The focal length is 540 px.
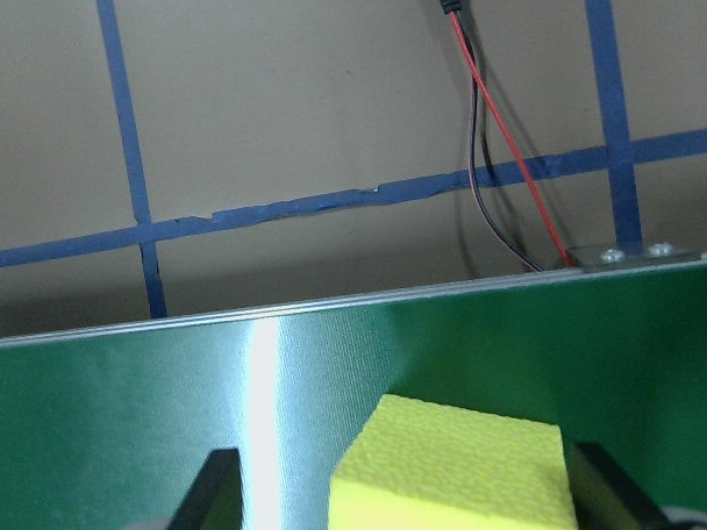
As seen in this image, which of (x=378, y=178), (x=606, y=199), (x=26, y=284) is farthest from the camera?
(x=26, y=284)

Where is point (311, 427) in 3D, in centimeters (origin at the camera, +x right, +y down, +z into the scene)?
(-1.6, 6.1, 20.2)

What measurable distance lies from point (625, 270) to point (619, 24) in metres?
0.118

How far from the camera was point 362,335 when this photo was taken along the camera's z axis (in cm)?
19.3

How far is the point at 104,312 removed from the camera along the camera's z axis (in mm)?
306

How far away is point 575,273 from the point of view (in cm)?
17.6

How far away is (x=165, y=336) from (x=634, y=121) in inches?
8.36

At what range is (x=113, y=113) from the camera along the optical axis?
0.954ft

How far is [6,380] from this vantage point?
0.239m

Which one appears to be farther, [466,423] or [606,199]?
[606,199]

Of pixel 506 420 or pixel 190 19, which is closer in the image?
pixel 506 420

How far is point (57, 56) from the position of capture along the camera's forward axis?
0.297 meters

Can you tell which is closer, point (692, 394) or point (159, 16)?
point (692, 394)

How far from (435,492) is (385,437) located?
0.029 meters

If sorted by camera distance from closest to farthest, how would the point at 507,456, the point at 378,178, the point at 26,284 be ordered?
the point at 507,456
the point at 378,178
the point at 26,284

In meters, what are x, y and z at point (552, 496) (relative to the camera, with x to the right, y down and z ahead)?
(0.051, 0.059, 0.136)

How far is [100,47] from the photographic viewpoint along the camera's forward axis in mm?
289

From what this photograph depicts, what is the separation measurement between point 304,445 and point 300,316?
0.049m

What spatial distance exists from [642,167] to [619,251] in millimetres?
37

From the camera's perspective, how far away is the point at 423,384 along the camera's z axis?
0.189 m

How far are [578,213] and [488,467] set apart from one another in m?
0.130

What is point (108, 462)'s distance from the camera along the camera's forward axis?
0.746ft

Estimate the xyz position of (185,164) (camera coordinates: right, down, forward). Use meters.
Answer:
(-0.088, -0.053, 0.282)
